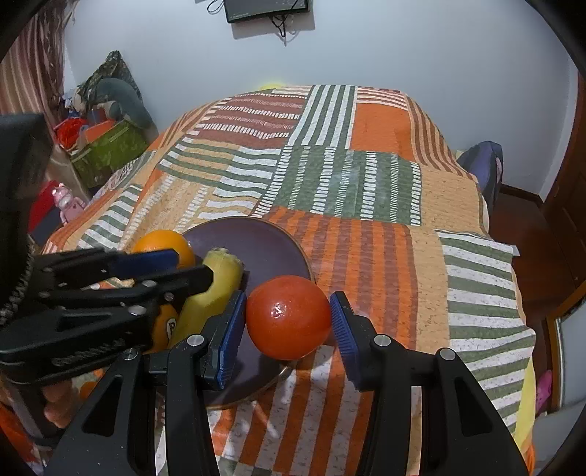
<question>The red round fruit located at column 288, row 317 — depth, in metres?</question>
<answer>0.100 metres</answer>
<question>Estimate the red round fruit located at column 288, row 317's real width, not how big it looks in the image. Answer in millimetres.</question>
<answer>45 millimetres</answer>
